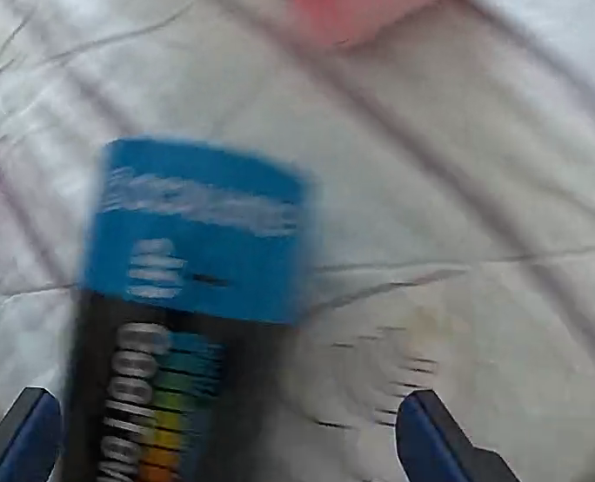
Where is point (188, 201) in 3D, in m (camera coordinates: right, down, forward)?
(-0.027, -0.010, 0.131)

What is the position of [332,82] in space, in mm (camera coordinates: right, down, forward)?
(14, -57, 188)

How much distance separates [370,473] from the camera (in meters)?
0.16

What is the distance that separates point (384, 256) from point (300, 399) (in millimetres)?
54

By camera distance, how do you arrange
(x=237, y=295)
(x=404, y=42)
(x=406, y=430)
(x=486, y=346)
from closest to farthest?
(x=406, y=430)
(x=237, y=295)
(x=486, y=346)
(x=404, y=42)

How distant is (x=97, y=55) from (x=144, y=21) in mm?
26

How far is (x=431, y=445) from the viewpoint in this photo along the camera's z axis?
100 mm

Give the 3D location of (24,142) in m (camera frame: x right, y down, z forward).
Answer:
(-0.123, -0.046, 0.220)

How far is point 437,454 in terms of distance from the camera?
96 mm

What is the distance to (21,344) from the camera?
20.3 centimetres

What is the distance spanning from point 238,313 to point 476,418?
0.284 feet

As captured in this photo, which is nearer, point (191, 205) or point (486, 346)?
point (191, 205)

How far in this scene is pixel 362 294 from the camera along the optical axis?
17.4 cm

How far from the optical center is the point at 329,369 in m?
0.17

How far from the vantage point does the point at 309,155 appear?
0.19 metres

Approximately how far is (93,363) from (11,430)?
1.59 inches

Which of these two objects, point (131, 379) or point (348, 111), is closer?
point (131, 379)

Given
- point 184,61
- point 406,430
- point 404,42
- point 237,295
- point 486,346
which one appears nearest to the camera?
point 406,430

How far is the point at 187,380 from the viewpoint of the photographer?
0.13 metres

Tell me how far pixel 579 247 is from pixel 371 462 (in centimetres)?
9.8

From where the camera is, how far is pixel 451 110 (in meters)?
0.18

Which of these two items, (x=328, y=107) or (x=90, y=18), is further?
(x=90, y=18)

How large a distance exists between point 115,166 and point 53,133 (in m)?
0.10
